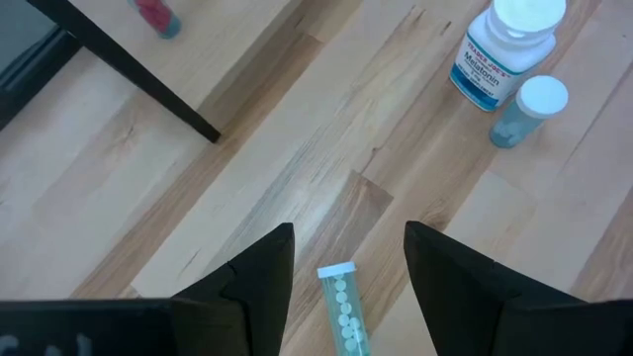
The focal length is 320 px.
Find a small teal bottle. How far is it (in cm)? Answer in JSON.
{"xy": [539, 103], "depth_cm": 19.2}
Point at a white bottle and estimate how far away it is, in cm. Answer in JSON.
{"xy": [508, 44], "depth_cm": 19.3}
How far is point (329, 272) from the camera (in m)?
0.218
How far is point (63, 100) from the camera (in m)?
0.324
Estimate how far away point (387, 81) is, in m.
0.278
